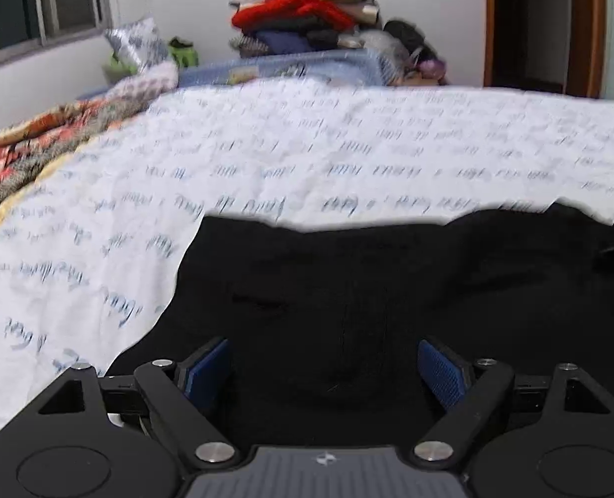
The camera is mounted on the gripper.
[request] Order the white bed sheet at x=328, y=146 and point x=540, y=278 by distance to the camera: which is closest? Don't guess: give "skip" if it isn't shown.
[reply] Point x=540, y=278, I think.
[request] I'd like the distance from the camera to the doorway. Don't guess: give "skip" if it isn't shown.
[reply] Somewhere near 113.9 inches.
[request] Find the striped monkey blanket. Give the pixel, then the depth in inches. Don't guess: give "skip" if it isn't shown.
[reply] skip
